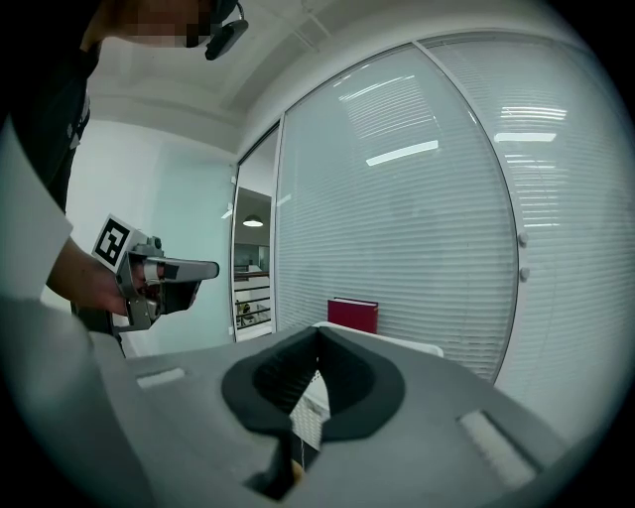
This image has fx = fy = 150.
camera range to the surface at (302, 176): 32.6in
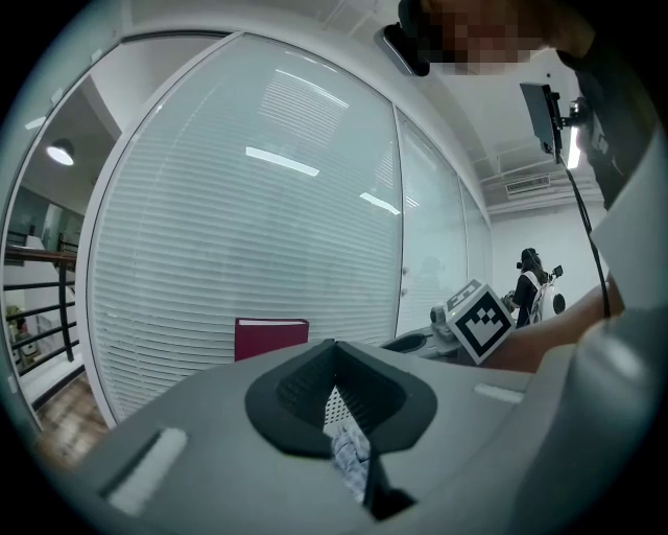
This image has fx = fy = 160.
camera range to the surface at (329, 380): 3.5in
